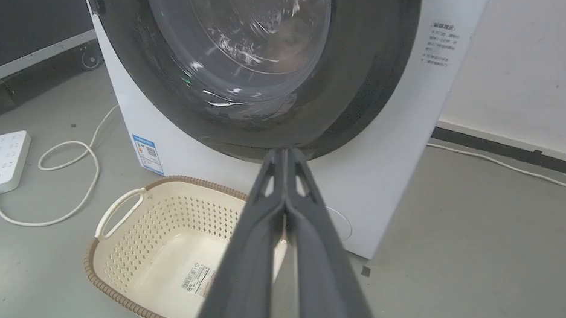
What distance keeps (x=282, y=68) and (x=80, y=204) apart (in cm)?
61.4

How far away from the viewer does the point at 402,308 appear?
58.1 cm

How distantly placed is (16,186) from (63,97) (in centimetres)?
47.5

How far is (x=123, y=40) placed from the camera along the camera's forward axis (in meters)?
0.48

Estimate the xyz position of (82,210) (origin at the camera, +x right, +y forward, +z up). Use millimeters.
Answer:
(-485, 706, -125)

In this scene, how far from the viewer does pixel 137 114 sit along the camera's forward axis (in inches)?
25.21

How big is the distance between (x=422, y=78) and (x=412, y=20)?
0.313 feet

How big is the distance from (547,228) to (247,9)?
0.86 meters

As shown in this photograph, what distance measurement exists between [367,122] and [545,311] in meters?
0.58

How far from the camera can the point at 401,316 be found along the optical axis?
0.57 meters

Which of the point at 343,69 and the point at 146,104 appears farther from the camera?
the point at 146,104

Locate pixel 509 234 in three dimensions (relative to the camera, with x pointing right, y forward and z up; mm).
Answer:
(540, 710, -180)

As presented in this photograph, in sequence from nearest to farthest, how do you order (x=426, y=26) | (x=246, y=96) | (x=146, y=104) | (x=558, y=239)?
(x=426, y=26) → (x=246, y=96) → (x=146, y=104) → (x=558, y=239)

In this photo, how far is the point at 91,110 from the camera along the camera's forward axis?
1.02 meters

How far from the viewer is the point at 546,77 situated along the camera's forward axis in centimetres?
74.1

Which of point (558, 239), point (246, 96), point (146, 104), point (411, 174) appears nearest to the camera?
point (411, 174)

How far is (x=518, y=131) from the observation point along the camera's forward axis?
0.85 meters

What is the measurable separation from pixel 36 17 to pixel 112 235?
0.92 metres

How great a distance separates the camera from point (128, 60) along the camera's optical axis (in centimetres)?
49.8

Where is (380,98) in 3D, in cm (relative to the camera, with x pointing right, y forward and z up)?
(11.2, 34.0, 7.0)

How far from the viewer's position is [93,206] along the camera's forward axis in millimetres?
715

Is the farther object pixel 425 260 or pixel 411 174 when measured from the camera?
pixel 425 260

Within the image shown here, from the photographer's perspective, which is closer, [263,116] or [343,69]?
[343,69]
